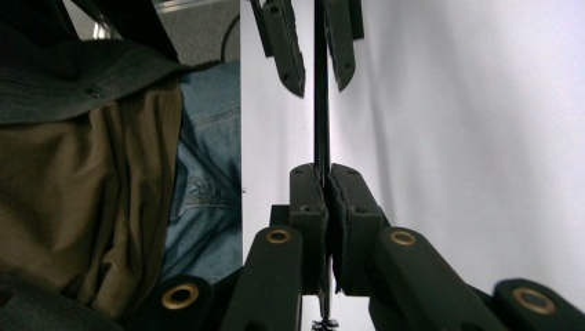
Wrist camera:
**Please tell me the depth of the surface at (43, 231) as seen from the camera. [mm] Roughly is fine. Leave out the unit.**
224

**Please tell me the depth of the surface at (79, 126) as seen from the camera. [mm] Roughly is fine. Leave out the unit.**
264

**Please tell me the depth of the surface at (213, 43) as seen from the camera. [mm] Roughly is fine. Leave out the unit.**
1057

